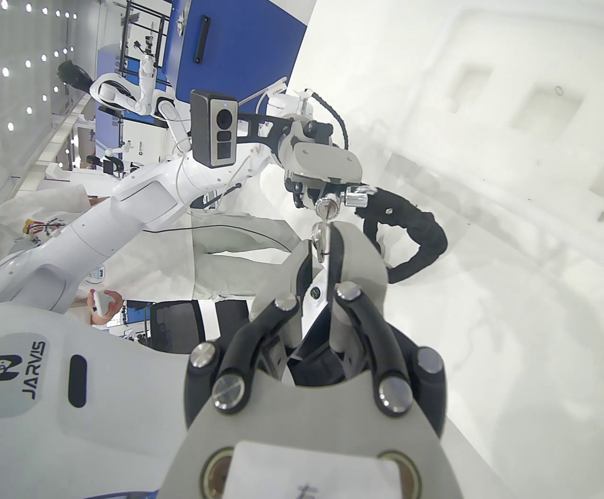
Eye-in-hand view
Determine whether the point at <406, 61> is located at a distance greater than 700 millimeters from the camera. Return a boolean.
false
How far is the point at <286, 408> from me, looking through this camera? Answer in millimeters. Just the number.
54
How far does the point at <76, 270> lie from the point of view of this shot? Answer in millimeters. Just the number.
391
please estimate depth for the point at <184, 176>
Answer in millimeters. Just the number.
399
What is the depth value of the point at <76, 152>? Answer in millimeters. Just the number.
4173
